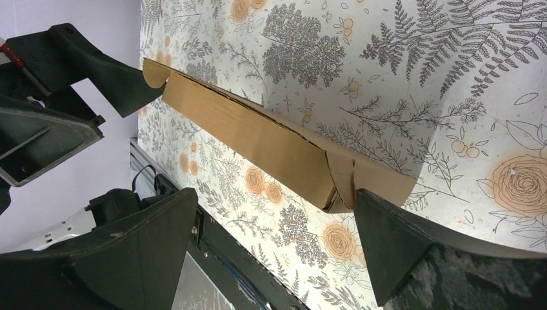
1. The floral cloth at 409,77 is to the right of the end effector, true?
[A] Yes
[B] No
A
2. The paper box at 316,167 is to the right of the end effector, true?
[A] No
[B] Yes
B
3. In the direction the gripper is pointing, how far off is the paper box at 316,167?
5 mm
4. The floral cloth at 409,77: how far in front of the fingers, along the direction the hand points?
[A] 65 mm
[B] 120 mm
B
